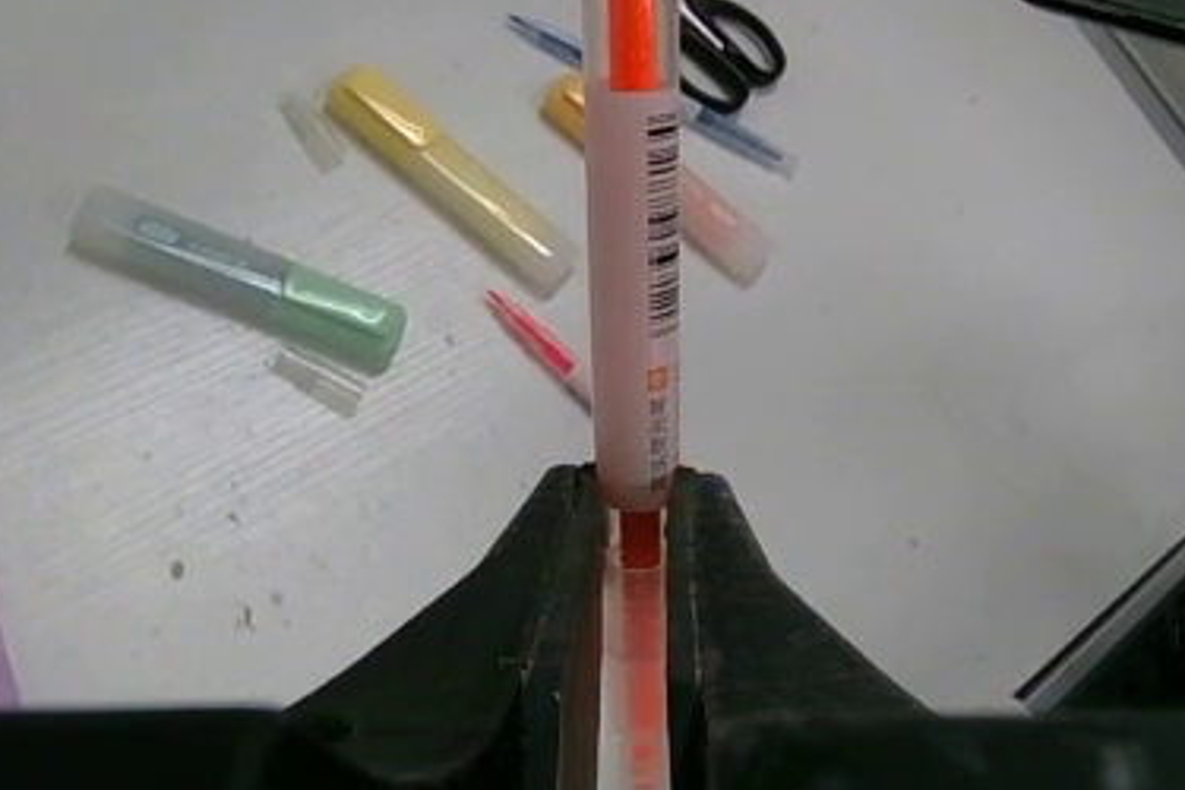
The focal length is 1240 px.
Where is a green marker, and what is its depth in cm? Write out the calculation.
Position in the image: (121, 232)
Edge pixels: (76, 214), (395, 343)
Size in the image = √((395 - 76)² + (343 - 214)²) = 344 px
Real size ≈ 11.9 cm
Distance = focal length × real size / size in the image = 1240 × 11.9 / 344 = 42.9 cm
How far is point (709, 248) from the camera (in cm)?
53.5
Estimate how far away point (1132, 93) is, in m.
0.713
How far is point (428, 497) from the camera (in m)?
0.444
